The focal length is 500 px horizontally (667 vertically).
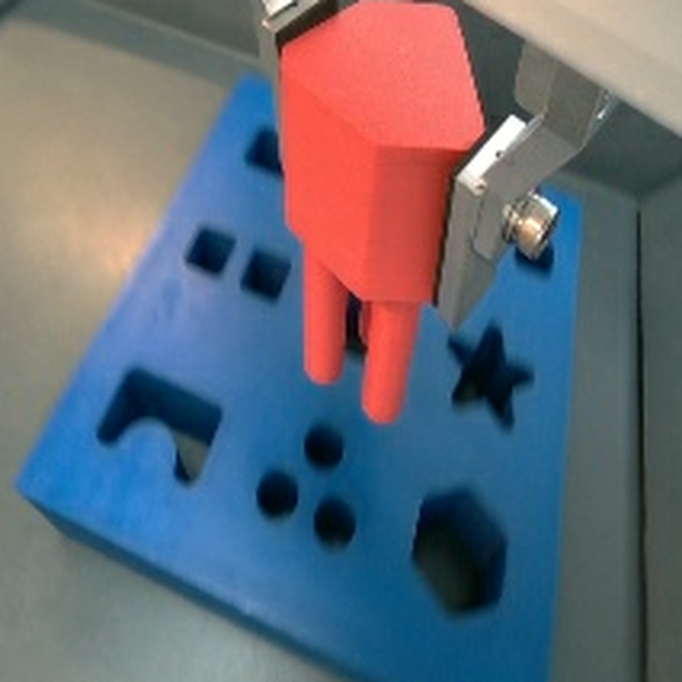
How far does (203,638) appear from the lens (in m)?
0.240

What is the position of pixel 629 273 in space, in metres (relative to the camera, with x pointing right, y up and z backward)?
(0.205, 0.036, -0.348)

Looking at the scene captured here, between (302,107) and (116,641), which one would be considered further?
(116,641)

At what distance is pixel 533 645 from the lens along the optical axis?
20.1cm

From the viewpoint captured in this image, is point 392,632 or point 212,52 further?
point 212,52

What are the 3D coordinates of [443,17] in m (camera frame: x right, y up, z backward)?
(0.028, 0.067, -0.134)

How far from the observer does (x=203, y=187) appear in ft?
0.947

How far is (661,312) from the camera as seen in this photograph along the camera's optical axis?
1.023ft

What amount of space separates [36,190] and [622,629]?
0.413 meters

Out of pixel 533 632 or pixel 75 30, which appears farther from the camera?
pixel 75 30

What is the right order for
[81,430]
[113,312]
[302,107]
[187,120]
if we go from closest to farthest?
[302,107], [81,430], [113,312], [187,120]

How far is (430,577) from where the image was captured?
25.5 centimetres

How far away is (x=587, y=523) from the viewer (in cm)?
27.4

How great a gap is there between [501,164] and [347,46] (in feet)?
0.158

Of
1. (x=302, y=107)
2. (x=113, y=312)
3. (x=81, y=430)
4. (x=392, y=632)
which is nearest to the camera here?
(x=302, y=107)

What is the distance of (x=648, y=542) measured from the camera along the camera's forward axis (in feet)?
0.872

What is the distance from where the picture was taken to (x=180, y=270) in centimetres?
26.4

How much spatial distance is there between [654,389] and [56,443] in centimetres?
32.5

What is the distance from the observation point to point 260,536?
0.696ft

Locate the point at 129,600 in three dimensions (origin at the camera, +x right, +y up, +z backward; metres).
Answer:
(-0.102, -0.094, -0.245)

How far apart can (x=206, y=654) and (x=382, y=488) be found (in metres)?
0.103

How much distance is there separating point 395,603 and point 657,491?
0.168m

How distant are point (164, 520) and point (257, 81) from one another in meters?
0.222
